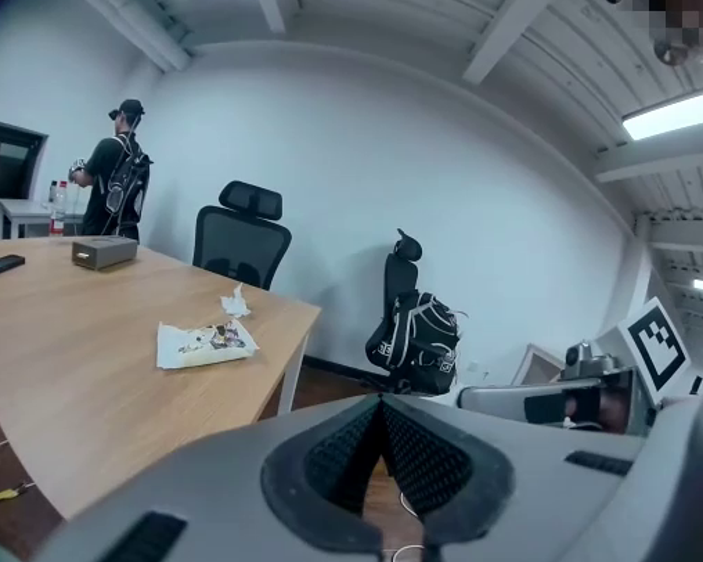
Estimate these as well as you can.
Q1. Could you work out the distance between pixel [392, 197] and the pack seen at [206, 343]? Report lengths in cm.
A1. 151.1 cm.

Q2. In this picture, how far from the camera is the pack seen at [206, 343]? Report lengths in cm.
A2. 30.5 cm.

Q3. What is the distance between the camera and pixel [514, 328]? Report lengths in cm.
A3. 160.3 cm.

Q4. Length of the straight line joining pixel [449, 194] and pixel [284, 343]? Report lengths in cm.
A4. 160.4 cm.

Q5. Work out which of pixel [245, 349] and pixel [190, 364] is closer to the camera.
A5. Pixel [190, 364].

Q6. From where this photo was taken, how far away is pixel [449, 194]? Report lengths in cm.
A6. 148.3 cm.

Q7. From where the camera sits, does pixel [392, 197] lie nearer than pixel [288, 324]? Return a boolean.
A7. False

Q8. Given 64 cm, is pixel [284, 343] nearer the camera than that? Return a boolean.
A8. True

